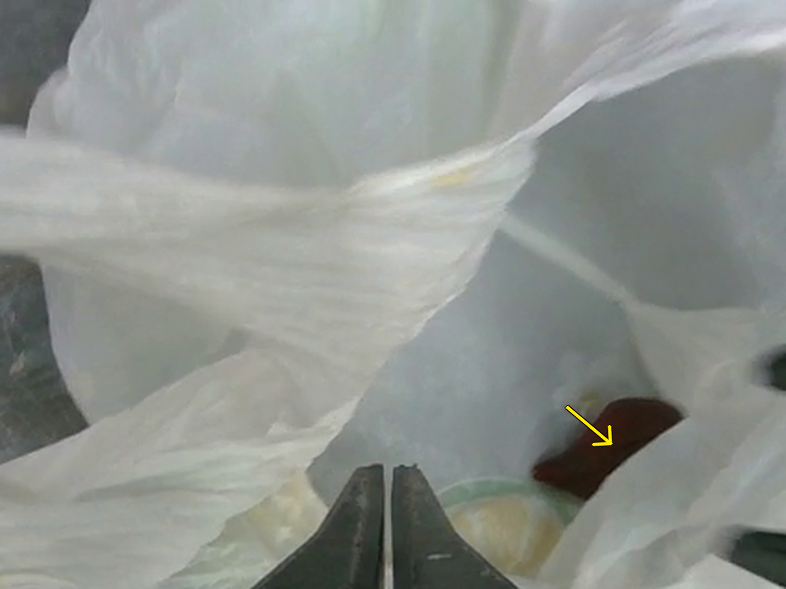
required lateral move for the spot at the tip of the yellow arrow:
right
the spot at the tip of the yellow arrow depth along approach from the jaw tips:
11.2 centimetres
